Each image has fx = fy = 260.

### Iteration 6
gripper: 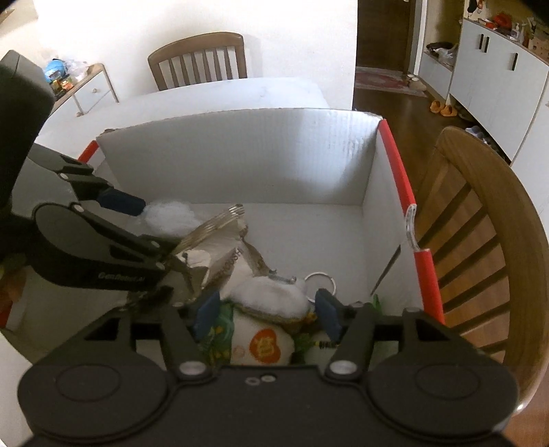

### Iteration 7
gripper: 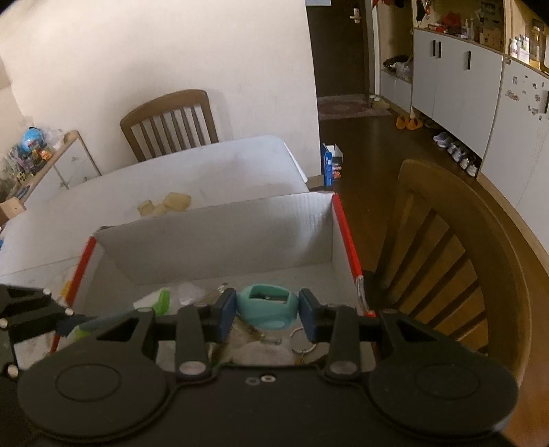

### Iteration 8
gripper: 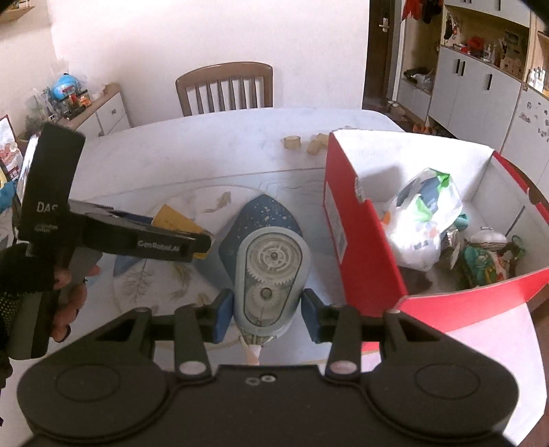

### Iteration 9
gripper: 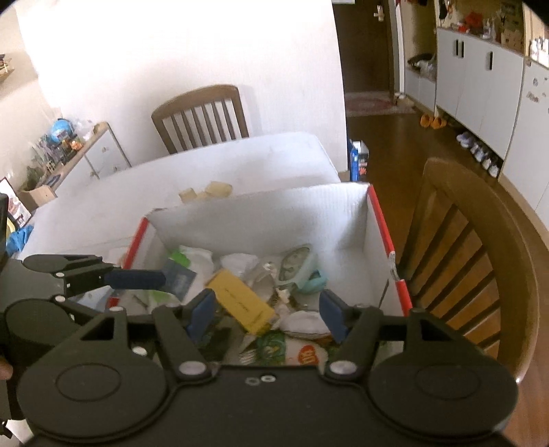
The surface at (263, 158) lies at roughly 537 millimeters from the camera.
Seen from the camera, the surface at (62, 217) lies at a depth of 616 millimeters.
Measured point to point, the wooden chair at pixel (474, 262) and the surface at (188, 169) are 647 millimeters apart.
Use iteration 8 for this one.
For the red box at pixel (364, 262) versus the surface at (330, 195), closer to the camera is the red box at pixel (364, 262).
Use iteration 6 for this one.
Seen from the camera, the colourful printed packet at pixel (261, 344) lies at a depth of 148 millimeters.
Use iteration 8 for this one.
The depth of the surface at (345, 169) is 228 millimeters.
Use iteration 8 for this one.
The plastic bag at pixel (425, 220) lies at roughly 204 millimeters from the camera.
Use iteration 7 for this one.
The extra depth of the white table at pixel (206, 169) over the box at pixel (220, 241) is 232 millimeters.
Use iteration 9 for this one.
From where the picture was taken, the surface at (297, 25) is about 884 millimeters away.
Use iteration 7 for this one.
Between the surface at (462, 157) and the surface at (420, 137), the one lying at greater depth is the surface at (420, 137).
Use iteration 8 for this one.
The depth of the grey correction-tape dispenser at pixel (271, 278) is 134 millimeters.
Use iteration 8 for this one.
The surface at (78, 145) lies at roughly 123 millimeters from the camera.
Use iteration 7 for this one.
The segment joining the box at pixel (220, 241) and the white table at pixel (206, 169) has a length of 283 millimeters.
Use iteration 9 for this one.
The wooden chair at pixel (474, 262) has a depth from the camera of 360 millimeters.
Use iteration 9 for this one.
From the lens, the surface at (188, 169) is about 579 millimeters away.
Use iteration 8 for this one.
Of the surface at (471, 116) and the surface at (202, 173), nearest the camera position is the surface at (202, 173).
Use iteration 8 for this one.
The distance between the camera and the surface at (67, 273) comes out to 145 millimeters.
